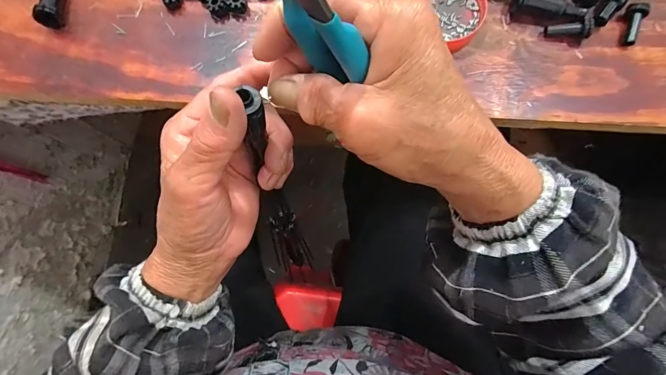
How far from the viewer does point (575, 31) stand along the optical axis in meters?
0.334

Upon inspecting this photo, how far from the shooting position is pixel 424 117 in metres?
0.150

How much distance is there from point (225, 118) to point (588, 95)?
0.332 metres

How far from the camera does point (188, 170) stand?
18.4cm

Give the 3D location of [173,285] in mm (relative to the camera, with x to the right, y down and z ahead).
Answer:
(-101, 62, 228)

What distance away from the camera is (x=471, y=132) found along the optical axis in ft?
0.507

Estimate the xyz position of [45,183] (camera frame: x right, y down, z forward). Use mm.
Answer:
(-663, -10, 832)

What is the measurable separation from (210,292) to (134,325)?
0.050 metres

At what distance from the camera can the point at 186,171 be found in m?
0.184

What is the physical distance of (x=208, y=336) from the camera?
24.1 centimetres

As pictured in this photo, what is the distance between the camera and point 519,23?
1.143 feet

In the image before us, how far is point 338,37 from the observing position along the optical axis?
0.141 metres

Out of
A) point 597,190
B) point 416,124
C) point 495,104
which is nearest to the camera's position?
point 416,124

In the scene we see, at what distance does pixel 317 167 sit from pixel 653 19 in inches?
32.54

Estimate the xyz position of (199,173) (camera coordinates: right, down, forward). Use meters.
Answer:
(-0.068, -0.007, 0.185)

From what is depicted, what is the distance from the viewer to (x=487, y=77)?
13.18 inches

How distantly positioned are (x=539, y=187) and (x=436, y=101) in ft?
0.243

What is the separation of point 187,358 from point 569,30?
0.421 m

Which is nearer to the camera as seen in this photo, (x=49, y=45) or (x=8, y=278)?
(x=49, y=45)

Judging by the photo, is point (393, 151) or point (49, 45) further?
point (49, 45)

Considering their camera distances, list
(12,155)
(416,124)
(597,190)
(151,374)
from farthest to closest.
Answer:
(12,155) → (151,374) → (597,190) → (416,124)

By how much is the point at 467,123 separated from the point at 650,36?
0.333 metres

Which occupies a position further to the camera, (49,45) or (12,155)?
(12,155)
